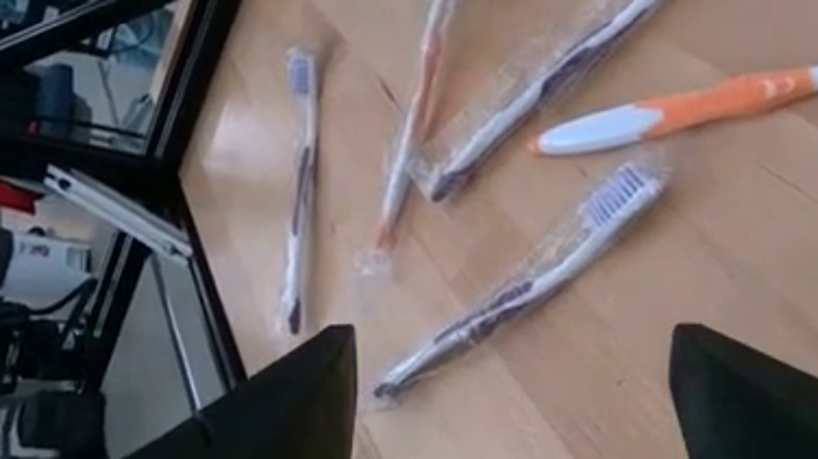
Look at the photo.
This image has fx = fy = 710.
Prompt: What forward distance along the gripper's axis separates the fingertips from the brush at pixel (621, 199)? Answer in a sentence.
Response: The fingertips would come level with the brush at pixel (621, 199) after a forward move of 14.1 centimeters.

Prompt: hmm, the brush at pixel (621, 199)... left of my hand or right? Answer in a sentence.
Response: In the photo, the brush at pixel (621, 199) is found to the right of the gripper.

